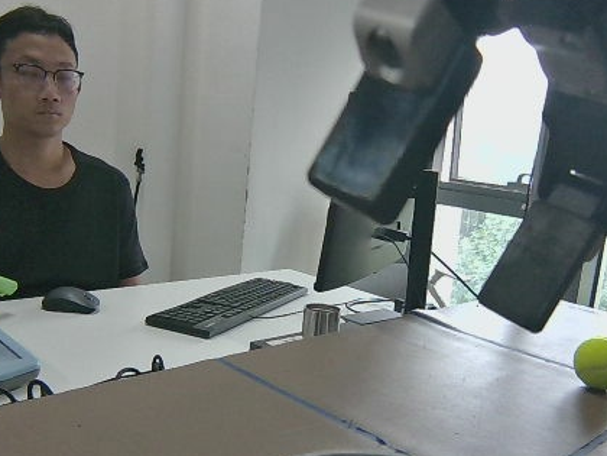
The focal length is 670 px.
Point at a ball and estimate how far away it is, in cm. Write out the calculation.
Position in the image: (600, 361)
Edges: (601, 338), (601, 390)
Apparent size = 390 - 338 = 52 px
Real size: about 6.5 cm
Distance from the camera = focal length * real size / apparent size = 670 * 6.5 / 52 = 83.8 cm
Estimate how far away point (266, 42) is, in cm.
245.5
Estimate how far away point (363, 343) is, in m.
0.955
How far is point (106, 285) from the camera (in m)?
1.583
